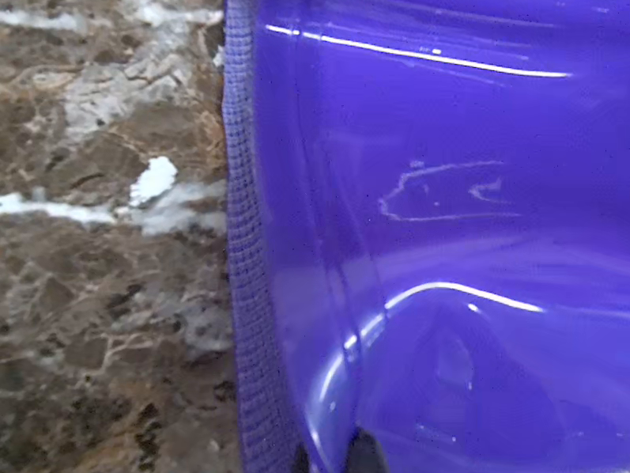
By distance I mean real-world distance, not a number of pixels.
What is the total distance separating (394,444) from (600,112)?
0.11m

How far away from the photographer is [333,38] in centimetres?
12.9

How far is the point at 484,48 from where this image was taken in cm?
14.1

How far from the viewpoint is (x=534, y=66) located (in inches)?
5.82

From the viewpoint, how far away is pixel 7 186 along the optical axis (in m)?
0.12

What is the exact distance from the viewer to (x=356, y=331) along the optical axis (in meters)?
0.09

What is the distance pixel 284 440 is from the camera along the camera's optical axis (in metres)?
0.09

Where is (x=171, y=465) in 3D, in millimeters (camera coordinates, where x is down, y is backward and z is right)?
(43, -117, -29)

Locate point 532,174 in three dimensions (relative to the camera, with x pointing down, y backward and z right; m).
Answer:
(-0.017, -0.144, 0.060)

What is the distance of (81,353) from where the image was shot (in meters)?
0.12

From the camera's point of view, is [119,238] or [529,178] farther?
[529,178]

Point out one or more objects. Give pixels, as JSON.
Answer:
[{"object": "purple boot", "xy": [607, 205]}]

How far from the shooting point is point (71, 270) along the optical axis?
4.61 inches

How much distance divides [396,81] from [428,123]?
0.01 metres

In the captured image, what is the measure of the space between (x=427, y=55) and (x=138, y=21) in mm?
75

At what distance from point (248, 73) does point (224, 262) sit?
43 millimetres
